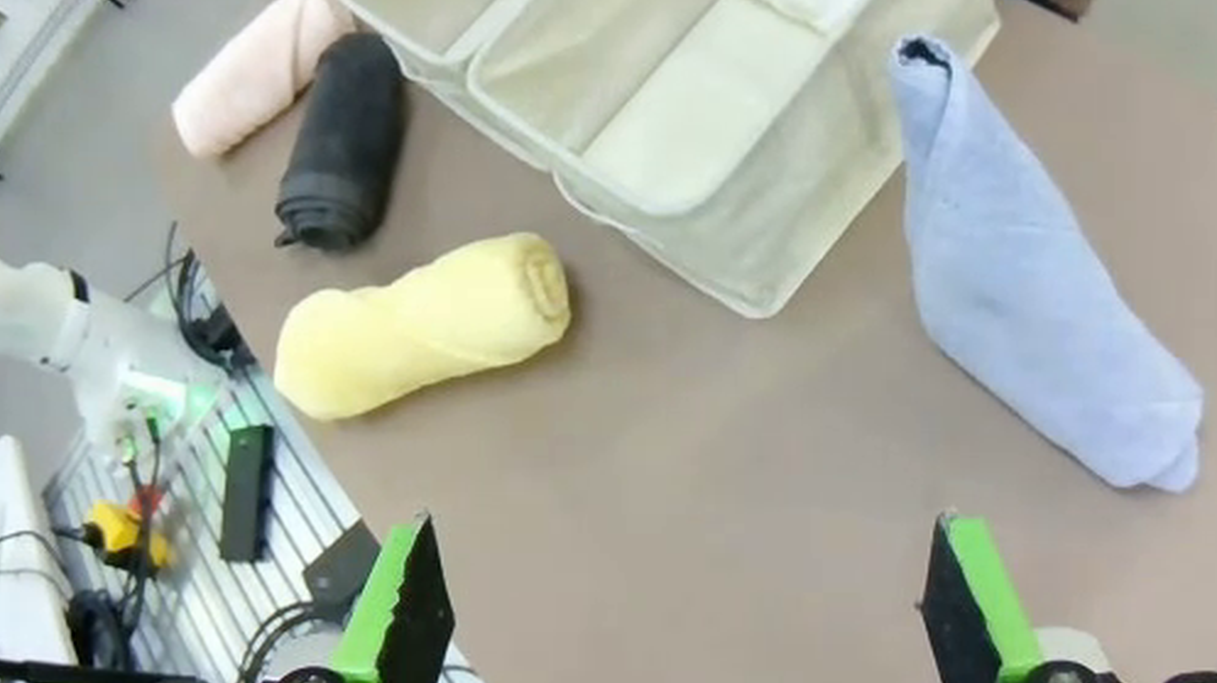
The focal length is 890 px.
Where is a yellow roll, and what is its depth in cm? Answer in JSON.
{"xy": [478, 309], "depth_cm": 56.6}
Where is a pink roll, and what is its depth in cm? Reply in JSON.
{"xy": [265, 64], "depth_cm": 81.8}
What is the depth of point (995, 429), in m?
0.478
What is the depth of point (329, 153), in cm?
69.9
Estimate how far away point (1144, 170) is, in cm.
49.6
